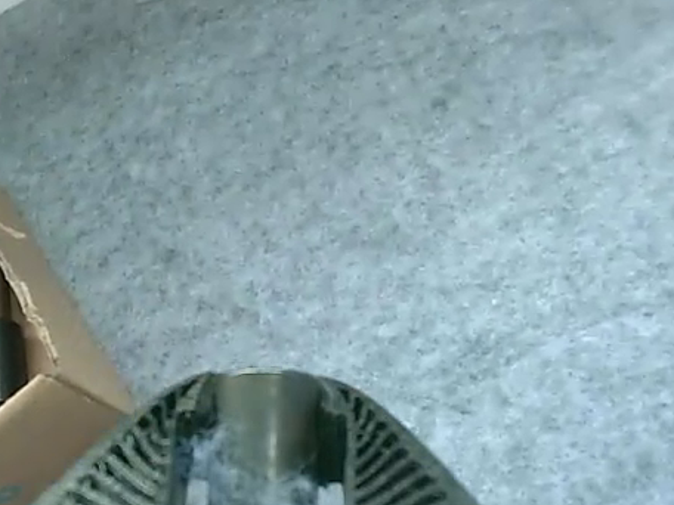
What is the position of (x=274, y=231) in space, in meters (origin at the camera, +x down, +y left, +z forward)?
(-0.008, 0.023, 0.239)

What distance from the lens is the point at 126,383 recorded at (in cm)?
22.8

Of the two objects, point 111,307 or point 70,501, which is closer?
point 70,501

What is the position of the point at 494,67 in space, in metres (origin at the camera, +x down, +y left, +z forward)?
(-0.066, -0.056, 0.244)

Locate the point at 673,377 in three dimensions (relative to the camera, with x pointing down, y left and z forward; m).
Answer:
(0.032, -0.087, 0.176)

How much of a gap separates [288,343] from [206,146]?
9.9cm

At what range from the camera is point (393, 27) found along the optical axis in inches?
10.62

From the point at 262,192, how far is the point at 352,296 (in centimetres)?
5.9

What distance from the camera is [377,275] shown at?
0.714 ft

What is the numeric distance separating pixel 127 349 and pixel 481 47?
0.554 feet

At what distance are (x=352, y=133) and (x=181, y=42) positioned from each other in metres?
0.112

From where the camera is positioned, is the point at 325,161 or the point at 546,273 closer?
the point at 546,273

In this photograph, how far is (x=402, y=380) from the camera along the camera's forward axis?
0.198 metres

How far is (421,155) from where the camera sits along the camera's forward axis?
0.235 m

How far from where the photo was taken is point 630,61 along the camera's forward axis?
227mm

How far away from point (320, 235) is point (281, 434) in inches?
5.12

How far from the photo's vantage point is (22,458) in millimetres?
185

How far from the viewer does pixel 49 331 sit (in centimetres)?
19.0

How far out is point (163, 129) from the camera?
0.284 meters

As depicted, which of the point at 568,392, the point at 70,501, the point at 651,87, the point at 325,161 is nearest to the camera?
the point at 70,501

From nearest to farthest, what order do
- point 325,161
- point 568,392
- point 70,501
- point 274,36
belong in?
point 70,501 < point 568,392 < point 325,161 < point 274,36

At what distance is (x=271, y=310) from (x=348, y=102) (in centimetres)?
8.9

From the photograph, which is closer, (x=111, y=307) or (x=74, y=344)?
(x=74, y=344)
